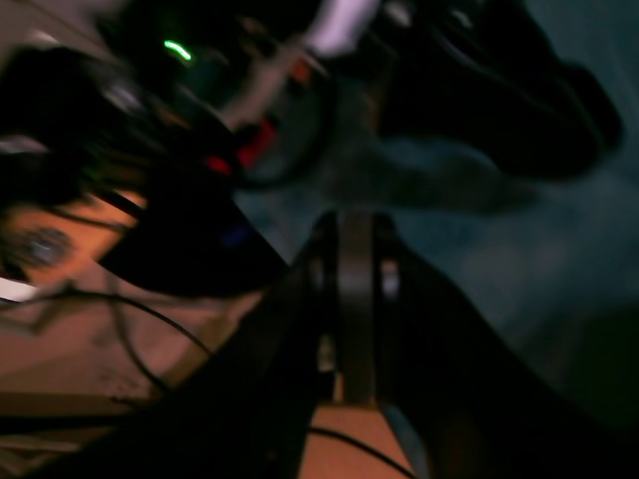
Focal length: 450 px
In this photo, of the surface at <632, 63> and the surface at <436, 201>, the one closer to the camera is the surface at <632, 63>.
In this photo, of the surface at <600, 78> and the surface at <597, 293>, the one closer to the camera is the surface at <597, 293>.
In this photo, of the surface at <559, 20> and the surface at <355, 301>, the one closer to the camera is the surface at <355, 301>.
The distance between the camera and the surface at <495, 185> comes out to 0.24 metres.
